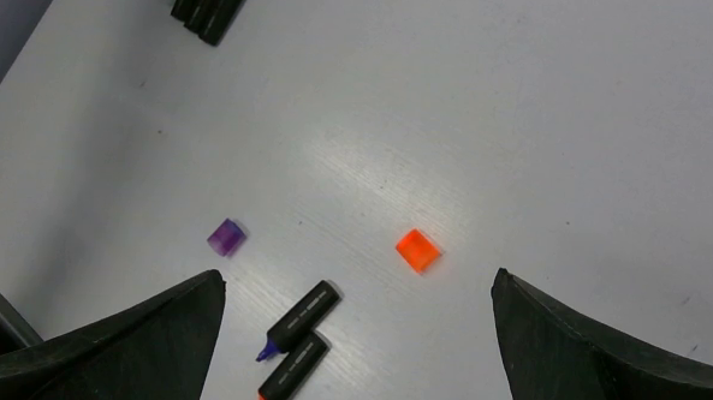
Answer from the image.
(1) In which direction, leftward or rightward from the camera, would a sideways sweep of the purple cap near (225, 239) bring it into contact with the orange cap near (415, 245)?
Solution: rightward
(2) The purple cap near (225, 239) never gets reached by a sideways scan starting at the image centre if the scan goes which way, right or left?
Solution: right
